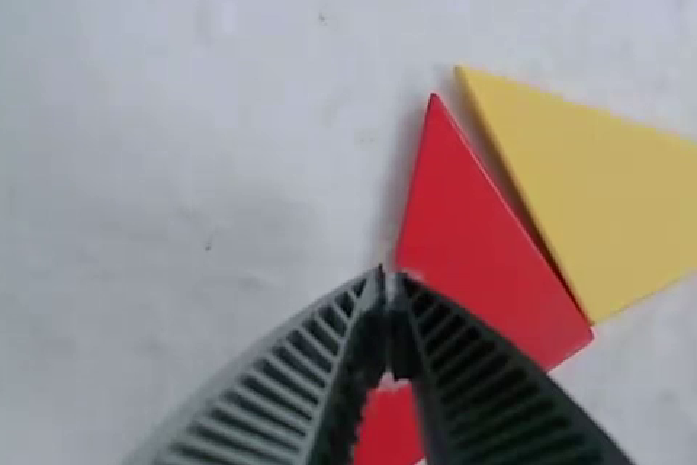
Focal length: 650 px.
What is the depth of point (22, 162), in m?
0.155
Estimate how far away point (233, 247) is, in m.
0.156
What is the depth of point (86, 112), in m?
0.157
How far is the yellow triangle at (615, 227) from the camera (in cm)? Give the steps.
Real size ≈ 4.5 cm
Endpoints: (587, 314), (649, 128)
Apparent size = sqrt((649 - 587)^2 + (314 - 128)^2) = 196 px
Distance = focal length * real size / apparent size = 650 * 4.5 / 196 = 14.9 cm
